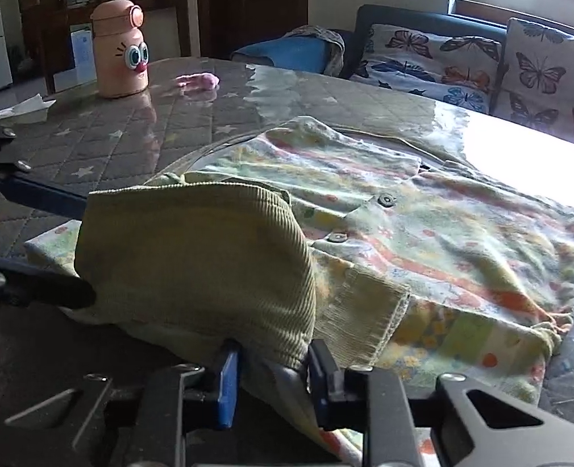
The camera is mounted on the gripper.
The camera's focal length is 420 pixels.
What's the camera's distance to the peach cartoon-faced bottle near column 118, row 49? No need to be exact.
It's roughly 0.55 m from the lens.
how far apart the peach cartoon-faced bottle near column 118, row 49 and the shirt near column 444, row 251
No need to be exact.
About 0.53 m.
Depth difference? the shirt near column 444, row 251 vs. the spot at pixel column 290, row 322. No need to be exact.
My estimate is 0.14 m.
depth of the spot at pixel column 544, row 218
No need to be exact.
About 0.31 m.
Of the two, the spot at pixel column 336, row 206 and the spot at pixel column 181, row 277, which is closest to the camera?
The spot at pixel column 181, row 277 is closer.
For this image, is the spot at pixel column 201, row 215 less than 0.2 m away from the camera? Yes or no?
Yes.
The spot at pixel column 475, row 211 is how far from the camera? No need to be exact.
Around 0.32 m.
